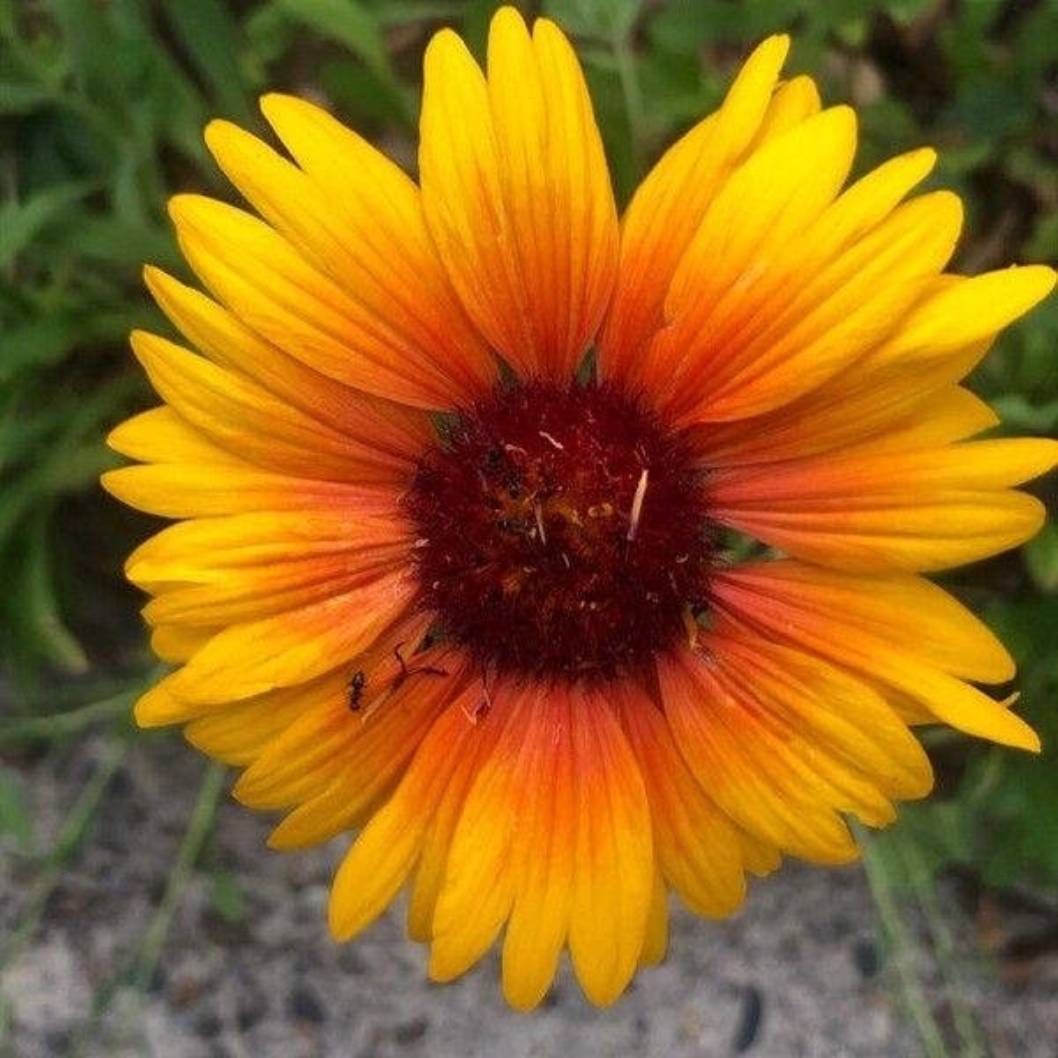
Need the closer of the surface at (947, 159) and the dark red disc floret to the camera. dark red disc floret
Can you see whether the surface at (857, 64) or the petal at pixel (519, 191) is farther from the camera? surface at (857, 64)
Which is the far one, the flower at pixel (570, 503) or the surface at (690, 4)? surface at (690, 4)
